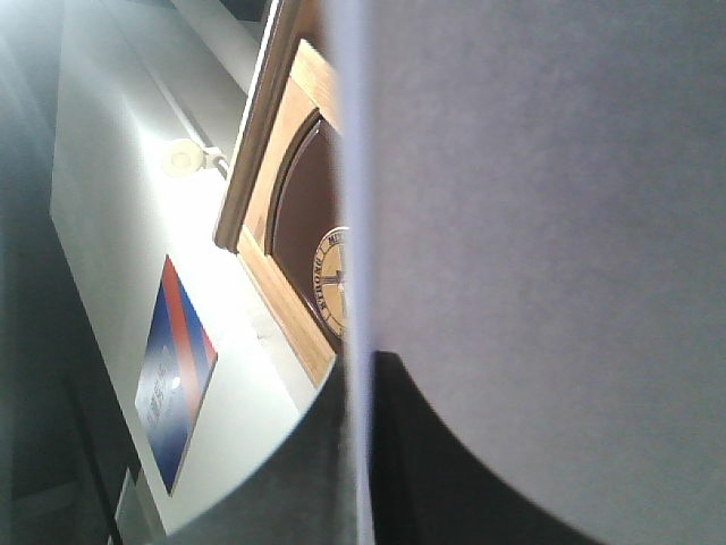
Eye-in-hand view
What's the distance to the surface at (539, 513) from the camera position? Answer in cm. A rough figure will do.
approx. 6 centimeters
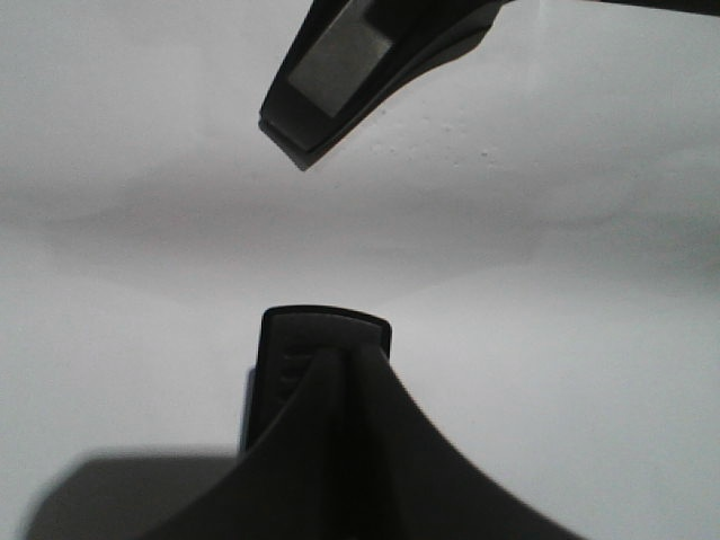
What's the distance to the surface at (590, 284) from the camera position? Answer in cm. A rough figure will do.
approx. 23 centimeters
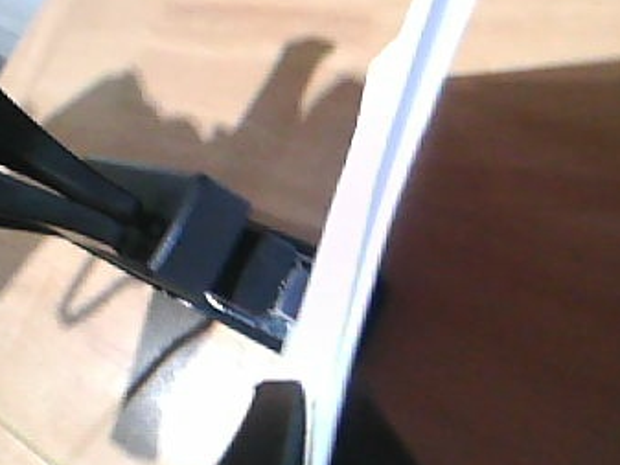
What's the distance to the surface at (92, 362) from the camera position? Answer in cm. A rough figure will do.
approx. 36 centimeters
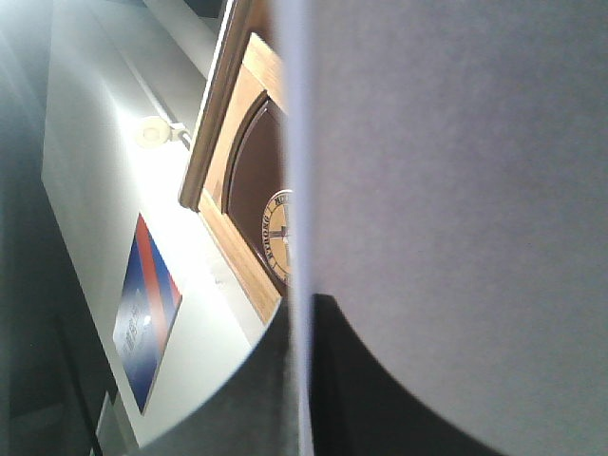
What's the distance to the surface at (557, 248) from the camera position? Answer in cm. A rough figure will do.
approx. 20 centimeters
